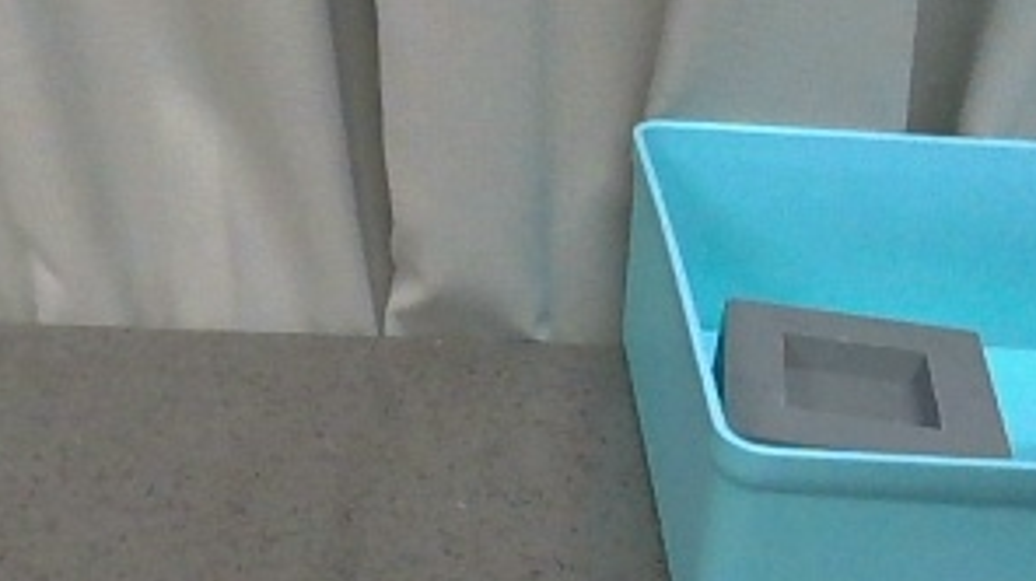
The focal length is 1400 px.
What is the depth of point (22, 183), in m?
0.609
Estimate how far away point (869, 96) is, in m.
0.590
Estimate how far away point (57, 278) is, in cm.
63.7
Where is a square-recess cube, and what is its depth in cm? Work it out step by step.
Location: (810, 372)
Endpoints: (715, 366), (996, 399)
Span in the image = √((996 − 715)² + (399 − 366)²) = 283 px
Actual span ≈ 9.2 cm
Depth = focal length × actual span ÷ span in the image = 1400 × 9.2 ÷ 283 = 45.5 cm
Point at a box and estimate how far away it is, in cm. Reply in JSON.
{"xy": [824, 565], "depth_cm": 43.0}
